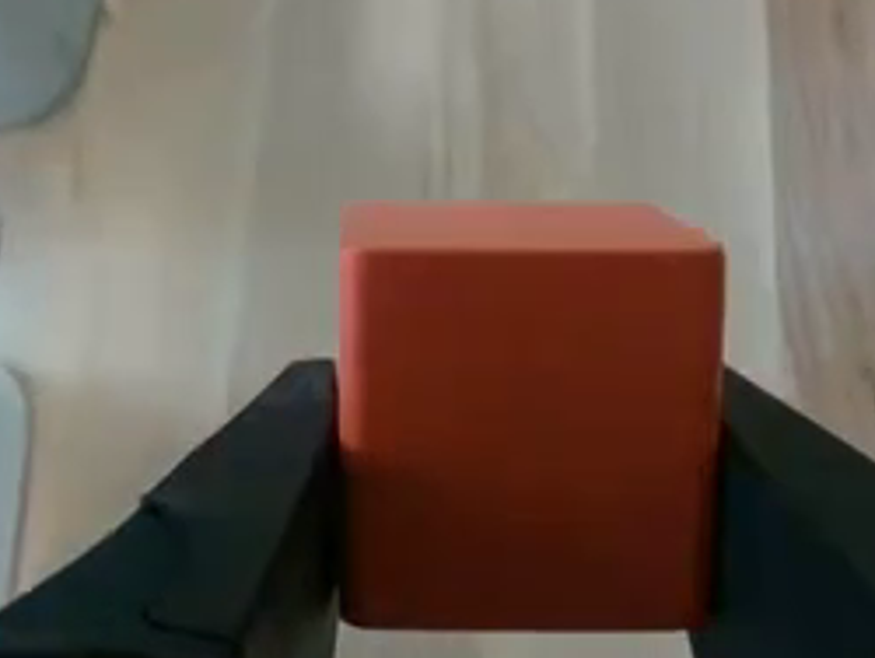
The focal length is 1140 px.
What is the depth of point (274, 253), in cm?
29.9
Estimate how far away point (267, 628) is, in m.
0.07
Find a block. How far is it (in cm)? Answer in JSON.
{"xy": [530, 313], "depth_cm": 9.1}
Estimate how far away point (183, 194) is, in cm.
31.3
